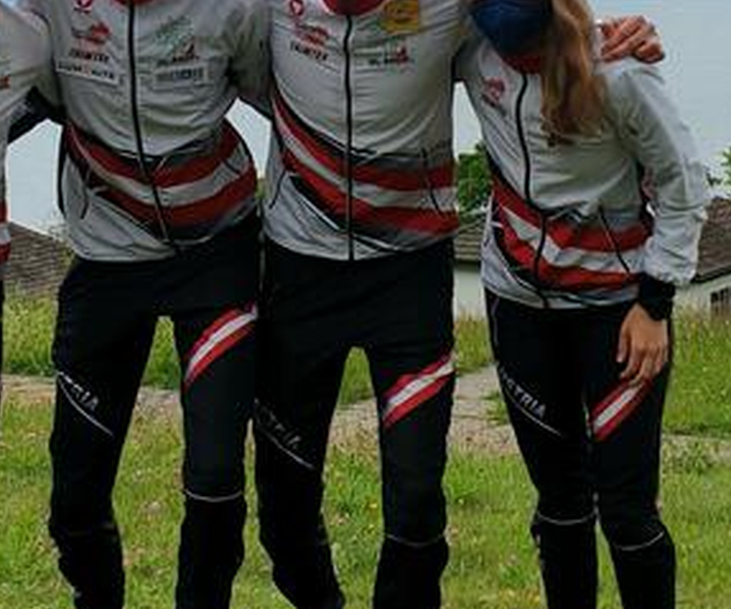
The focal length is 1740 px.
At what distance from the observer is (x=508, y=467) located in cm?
900

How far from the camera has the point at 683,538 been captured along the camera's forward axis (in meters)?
7.33

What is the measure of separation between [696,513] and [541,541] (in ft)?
10.2

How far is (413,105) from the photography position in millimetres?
4553

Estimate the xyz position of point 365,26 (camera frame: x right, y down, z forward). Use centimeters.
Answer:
(0, -72, 448)

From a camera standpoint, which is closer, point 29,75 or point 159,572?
point 29,75

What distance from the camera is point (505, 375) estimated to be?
473 cm

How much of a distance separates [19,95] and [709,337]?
994 cm

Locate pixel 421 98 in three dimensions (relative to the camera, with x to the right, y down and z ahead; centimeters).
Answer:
(15, -54, 456)

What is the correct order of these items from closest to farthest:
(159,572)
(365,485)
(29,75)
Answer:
(29,75)
(159,572)
(365,485)

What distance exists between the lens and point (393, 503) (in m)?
4.63

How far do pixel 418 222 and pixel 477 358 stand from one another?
29.3ft

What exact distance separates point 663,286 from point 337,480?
14.0 feet

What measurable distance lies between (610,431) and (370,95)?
3.51 ft

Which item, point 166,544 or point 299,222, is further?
point 166,544

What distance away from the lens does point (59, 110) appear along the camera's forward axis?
4632mm

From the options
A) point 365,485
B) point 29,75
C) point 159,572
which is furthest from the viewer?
point 365,485

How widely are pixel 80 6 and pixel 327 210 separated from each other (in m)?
0.84

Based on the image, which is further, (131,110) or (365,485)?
(365,485)

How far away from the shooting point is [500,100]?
4491 millimetres

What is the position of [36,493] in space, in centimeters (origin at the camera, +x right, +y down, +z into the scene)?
(-153, 88, 810)

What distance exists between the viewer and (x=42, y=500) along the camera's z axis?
7.91 meters

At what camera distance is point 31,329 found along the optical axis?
1364 centimetres
